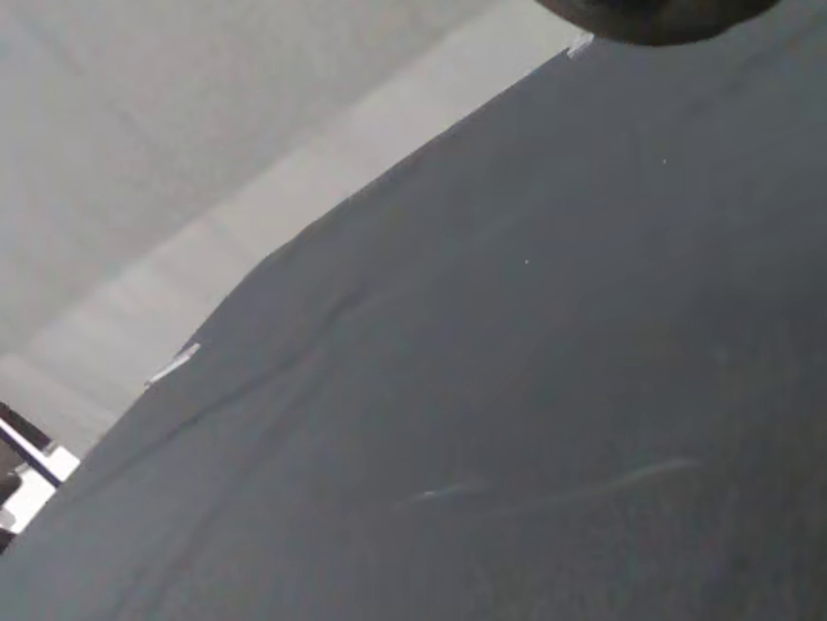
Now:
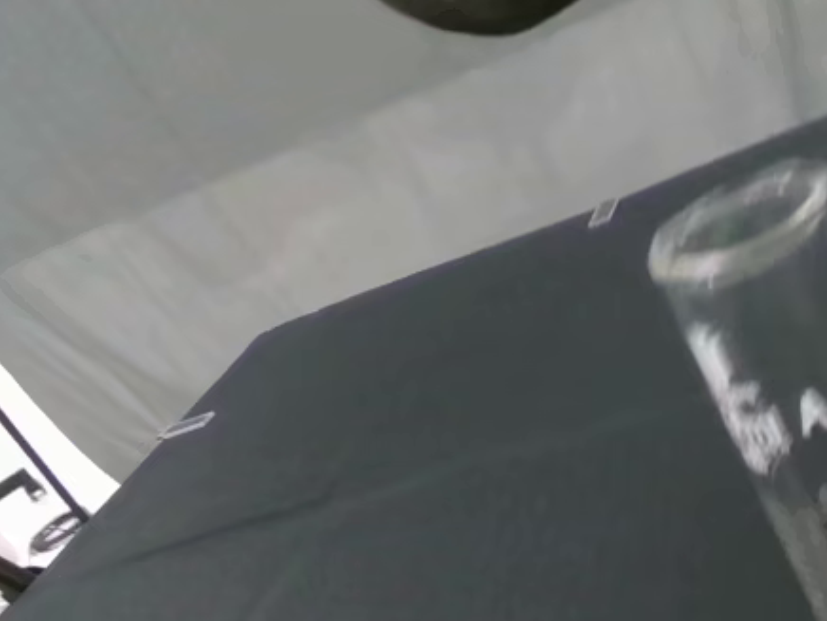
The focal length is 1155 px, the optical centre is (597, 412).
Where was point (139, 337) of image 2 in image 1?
hidden
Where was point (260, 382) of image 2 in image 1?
[240, 304]
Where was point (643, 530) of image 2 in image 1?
[639, 231]
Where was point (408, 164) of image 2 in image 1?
[407, 143]
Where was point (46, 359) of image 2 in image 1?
[94, 425]
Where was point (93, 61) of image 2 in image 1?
[77, 104]
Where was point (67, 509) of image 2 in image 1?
hidden
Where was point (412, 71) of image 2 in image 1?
[391, 43]
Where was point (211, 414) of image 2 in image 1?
[197, 346]
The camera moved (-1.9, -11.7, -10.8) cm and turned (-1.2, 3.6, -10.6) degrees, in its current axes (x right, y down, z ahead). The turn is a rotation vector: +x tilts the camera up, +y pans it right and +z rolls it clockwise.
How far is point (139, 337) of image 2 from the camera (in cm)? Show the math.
Same point in image 1: hidden, so can't triangulate
Estimated depth ≈ 235.1 cm
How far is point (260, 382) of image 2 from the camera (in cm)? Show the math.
Same point in image 1: (240, 304)
Lens distortion: small
Corrected for the turn = (240, 304) rotated by (1.2, -3.6, 10.6) degrees = (187, 205)
Shift in y = 205 − 382 = -177 px
Pixels from centre = 205 − 412 = -207 px
Depth = (focal length × move down − pixels from centre × move ahead) ÷ shift = (1155 × (-11.7) − (-207) × (-10.8)) ÷ (-177) = (-13513.5 − 2235.6) ÷ (-177) = -15749.1 ÷ (-177) = 89.0 cm
